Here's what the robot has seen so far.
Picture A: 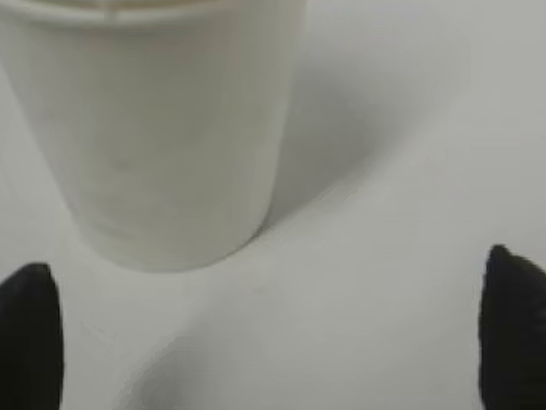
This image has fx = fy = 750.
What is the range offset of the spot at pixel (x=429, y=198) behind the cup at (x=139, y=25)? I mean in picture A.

About 8.7 centimetres.

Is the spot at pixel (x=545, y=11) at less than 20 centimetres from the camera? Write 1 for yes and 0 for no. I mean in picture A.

0

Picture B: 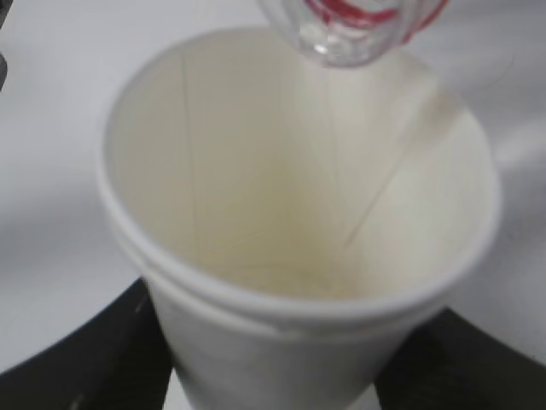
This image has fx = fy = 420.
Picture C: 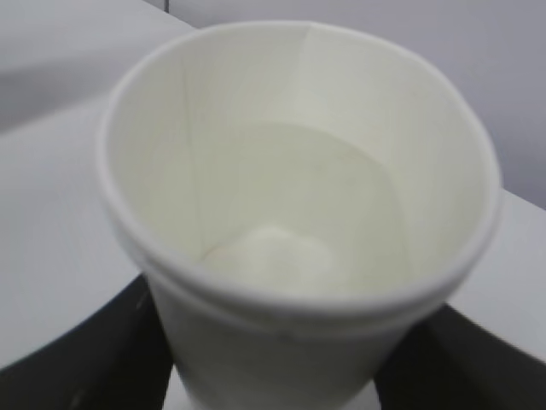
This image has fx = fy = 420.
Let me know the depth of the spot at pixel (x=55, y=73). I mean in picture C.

About 31.5 centimetres.

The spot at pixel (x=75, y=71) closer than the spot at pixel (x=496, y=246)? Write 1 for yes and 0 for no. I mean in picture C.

0

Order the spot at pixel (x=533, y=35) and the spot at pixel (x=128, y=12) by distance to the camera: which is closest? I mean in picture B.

The spot at pixel (x=533, y=35).

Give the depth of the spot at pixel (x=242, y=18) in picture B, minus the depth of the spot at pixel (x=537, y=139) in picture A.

9.7 centimetres.

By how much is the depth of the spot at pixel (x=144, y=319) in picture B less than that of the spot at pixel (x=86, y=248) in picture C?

11.3 centimetres.

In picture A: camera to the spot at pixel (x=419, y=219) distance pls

About 20.1 centimetres.

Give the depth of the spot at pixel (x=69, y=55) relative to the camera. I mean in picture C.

About 33.8 centimetres.

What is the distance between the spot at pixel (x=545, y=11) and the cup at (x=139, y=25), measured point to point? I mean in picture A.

About 19.4 centimetres.

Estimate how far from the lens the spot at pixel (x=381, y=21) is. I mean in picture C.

About 33.6 centimetres.

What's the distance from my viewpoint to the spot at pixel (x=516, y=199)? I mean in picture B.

About 19.6 centimetres.

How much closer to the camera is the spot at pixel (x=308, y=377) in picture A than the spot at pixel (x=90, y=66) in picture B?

14.8 centimetres.

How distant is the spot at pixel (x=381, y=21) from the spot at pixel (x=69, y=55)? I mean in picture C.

About 25.1 centimetres.

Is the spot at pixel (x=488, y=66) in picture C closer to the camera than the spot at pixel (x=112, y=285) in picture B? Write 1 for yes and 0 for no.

0

